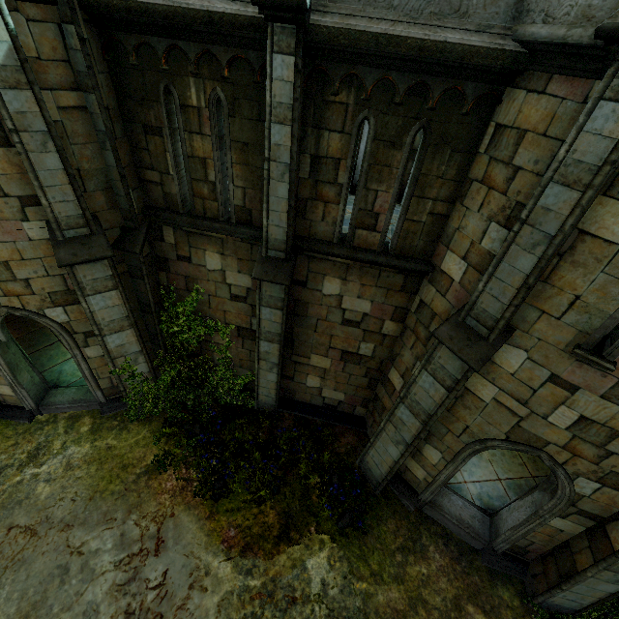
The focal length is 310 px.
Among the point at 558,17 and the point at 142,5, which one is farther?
the point at 142,5

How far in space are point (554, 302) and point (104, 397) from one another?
37.5ft

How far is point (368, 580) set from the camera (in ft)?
23.8

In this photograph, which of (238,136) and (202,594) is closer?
(238,136)

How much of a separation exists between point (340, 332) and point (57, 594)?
834cm

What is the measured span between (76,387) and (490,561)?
499 inches

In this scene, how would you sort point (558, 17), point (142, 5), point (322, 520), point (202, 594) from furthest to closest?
point (322, 520)
point (202, 594)
point (142, 5)
point (558, 17)

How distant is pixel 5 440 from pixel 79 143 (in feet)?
28.0

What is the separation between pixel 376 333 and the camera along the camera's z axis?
318 inches

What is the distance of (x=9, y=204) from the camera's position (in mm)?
5973

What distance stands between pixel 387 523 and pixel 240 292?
726 cm

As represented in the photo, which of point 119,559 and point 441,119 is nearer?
point 441,119

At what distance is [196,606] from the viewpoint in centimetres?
656

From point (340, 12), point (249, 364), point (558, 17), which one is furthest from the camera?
point (249, 364)

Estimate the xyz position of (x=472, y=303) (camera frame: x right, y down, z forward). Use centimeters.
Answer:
(288, -11, 546)

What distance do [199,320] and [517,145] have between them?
808 centimetres

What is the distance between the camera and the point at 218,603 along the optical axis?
6.64 metres

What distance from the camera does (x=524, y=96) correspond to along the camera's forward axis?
174 inches

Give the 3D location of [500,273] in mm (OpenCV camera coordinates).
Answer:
(3040, -577, 4926)

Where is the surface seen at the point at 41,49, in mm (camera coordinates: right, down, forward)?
(-4343, -4202, 5008)

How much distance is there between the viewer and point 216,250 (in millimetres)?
7645

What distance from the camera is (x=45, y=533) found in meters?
7.21

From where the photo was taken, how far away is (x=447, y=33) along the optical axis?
4.32 m
